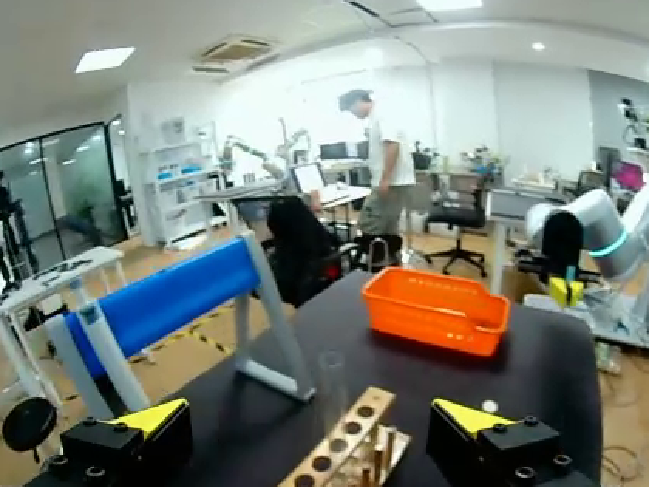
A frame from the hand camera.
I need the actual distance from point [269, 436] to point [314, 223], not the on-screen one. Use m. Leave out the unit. 1.09
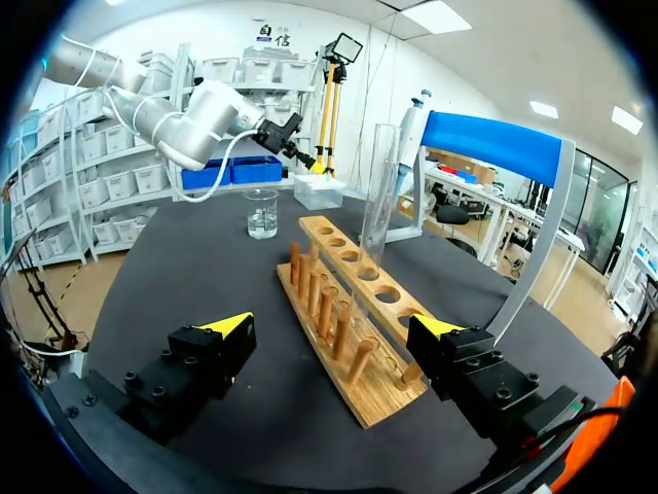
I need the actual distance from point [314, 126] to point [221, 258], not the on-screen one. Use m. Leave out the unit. 1.66
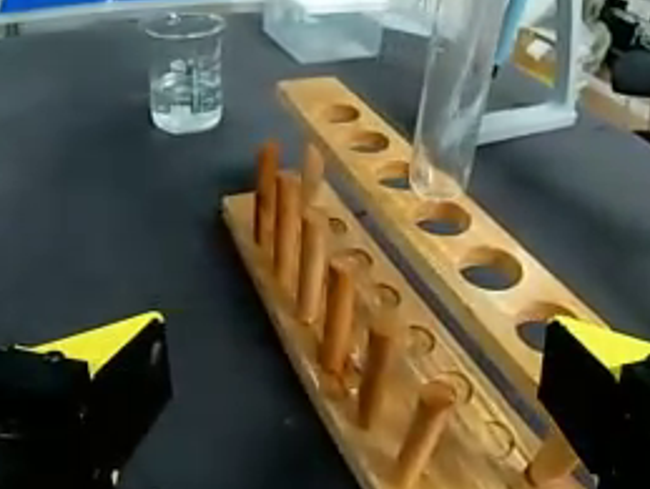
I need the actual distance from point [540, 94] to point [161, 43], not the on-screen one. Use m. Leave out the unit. 0.38
